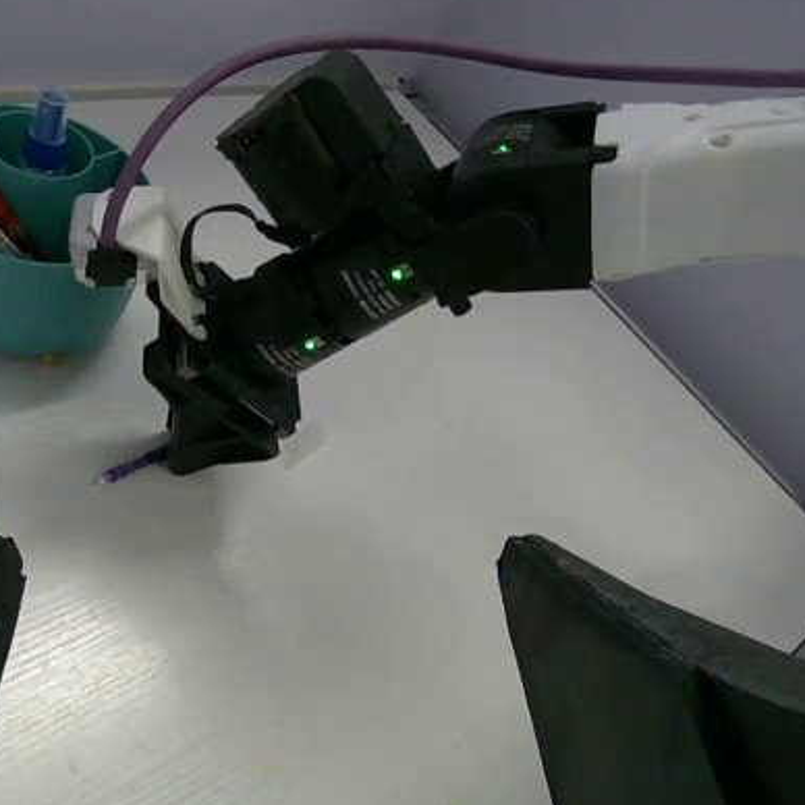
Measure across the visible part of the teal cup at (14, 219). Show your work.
True span ≈ 14.2 cm
Endpoints: (14, 106), (14, 355)
Span in the image = 355 − 106 = 249 px
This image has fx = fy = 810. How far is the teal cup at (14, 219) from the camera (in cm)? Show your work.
Depth = focal length × true span ÷ span in the image = 810 × 14.2 ÷ 249 = 46.2 cm
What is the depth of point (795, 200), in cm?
30.2
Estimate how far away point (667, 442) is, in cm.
71.8
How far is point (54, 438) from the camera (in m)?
0.488
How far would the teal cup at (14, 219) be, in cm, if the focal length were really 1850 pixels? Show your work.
Depth = focal length × true span ÷ span in the image = 1850 × 14.2 ÷ 249 = 105.5 cm
